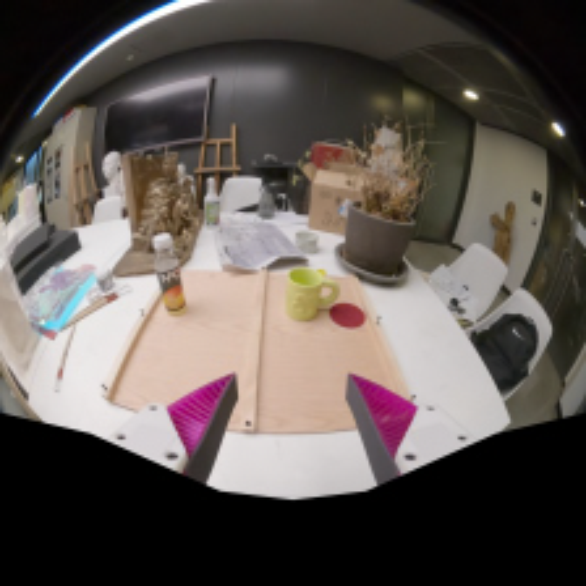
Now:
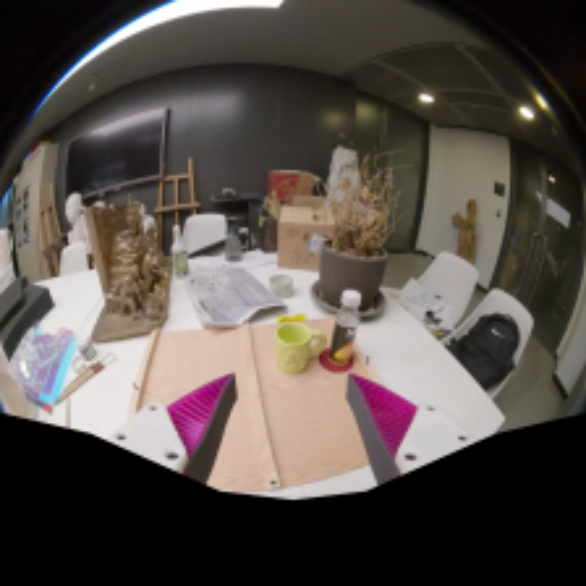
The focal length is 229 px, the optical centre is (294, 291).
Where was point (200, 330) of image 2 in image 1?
[218, 272]
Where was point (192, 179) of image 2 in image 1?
[234, 144]
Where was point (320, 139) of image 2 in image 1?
[366, 119]
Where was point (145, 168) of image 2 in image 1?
[187, 131]
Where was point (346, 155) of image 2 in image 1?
[390, 136]
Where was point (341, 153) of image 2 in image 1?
[385, 133]
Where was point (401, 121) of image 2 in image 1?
[447, 114]
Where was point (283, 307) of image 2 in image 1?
[304, 260]
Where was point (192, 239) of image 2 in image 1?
[229, 199]
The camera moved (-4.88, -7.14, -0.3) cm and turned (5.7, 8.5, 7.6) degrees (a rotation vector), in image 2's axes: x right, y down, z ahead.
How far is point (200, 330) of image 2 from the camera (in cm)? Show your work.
Same point in image 1: (218, 272)
Lens distortion: too large to triangulate
Depth ≈ 61.6 cm
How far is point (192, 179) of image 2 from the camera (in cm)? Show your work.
Same point in image 1: (234, 144)
Lens distortion: too large to triangulate
Depth ≈ 204.9 cm
